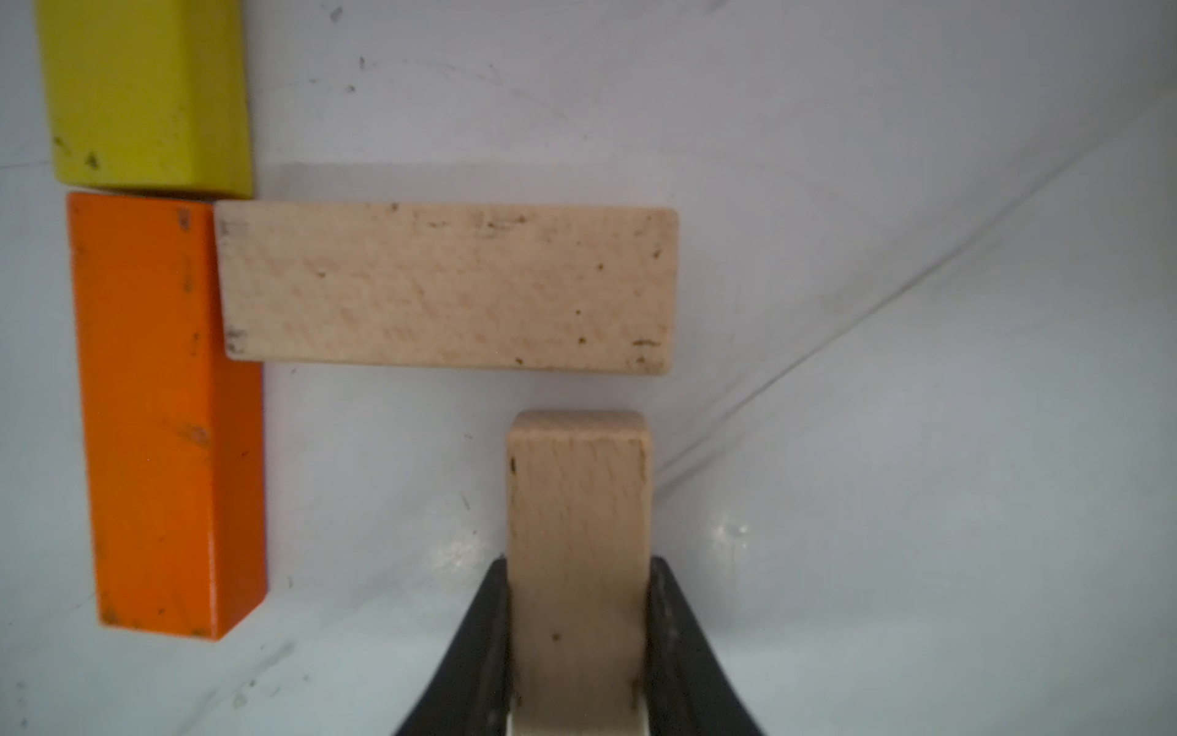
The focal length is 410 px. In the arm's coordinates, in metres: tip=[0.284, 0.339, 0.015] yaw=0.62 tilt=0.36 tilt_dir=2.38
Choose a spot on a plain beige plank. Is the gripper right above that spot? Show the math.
Plain beige plank: at (576, 484)
Where the gripper would land: (577, 587)
Gap right in the image: about 0.001 m
Gap up in the image: about 0.029 m
Image right, in the arm's axes = (cos(yaw), sin(yaw)) = (cos(0.62), sin(0.62)) = (0.814, 0.581)
Image up, in the arm's axes = (-sin(yaw), cos(yaw)) = (-0.581, 0.814)
Move = gap right * image right + gap up * image up = 0.001 * (0.814, 0.581) + 0.029 * (-0.581, 0.814) = (-0.016, 0.024) m
Target = tip + move = (0.284, 0.339) + (-0.016, 0.024) = (0.268, 0.363) m
Length of the move = sqrt((-0.016)^2 + 0.024^2) = 0.029 m
Lined up (within 0.02 m)? 0.029 >= 0.02, so no
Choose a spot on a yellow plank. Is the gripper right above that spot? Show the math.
Yellow plank: at (147, 95)
Where the gripper would land: (577, 587)
Gap right in the image: about -0.080 m
Gap up in the image: about 0.096 m
Image right, in the arm's axes = (cos(yaw), sin(yaw)) = (cos(0.62), sin(0.62)) = (0.814, 0.581)
Image up, in the arm's axes = (-sin(yaw), cos(yaw)) = (-0.581, 0.814)
Move = gap right * image right + gap up * image up = -0.080 * (0.814, 0.581) + 0.096 * (-0.581, 0.814) = (-0.121, 0.032) m
Target = tip + move = (0.284, 0.339) + (-0.121, 0.032) = (0.163, 0.371) m
Length of the move = sqrt((-0.121)^2 + 0.032^2) = 0.125 m
Lined up (within 0.02 m)? 0.125 >= 0.02, so no
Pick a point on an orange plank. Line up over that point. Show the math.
Orange plank: at (165, 414)
Where the gripper would land: (577, 587)
Gap right in the image: about -0.085 m
Gap up in the image: about 0.038 m
Image right, in the arm's axes = (cos(yaw), sin(yaw)) = (cos(0.62), sin(0.62)) = (0.814, 0.581)
Image up, in the arm's axes = (-sin(yaw), cos(yaw)) = (-0.581, 0.814)
Move = gap right * image right + gap up * image up = -0.085 * (0.814, 0.581) + 0.038 * (-0.581, 0.814) = (-0.091, -0.018) m
Target = tip + move = (0.284, 0.339) + (-0.091, -0.018) = (0.193, 0.321) m
Length of the move = sqrt((-0.091)^2 + (-0.018)^2) = 0.093 m
Lined up before moving (within 0.02 m)? 0.093 >= 0.02, so no
